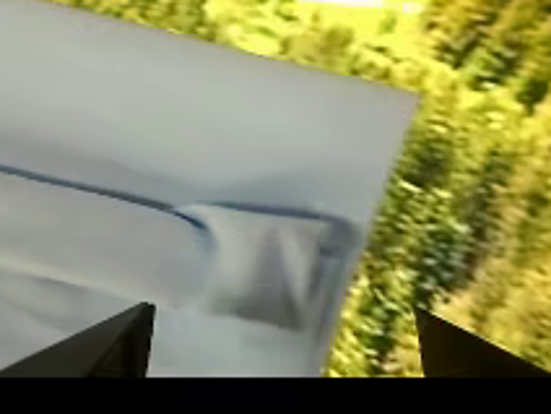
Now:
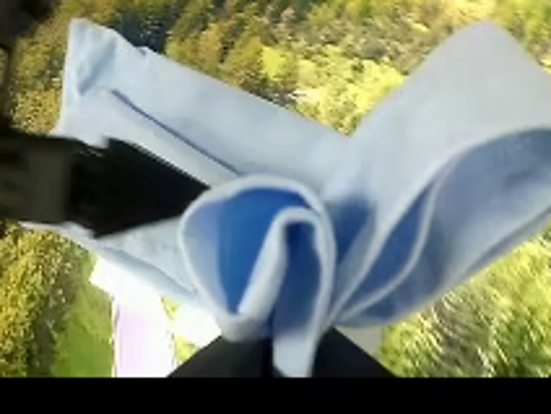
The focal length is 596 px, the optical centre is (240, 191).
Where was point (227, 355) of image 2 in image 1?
on the gripper
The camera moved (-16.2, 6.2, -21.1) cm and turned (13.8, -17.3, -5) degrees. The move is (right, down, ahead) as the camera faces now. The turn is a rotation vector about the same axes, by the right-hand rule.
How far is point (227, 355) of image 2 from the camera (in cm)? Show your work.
In image 1: it moves with the camera, so can't triangulate
Depth by eye ≈ 12.3 cm
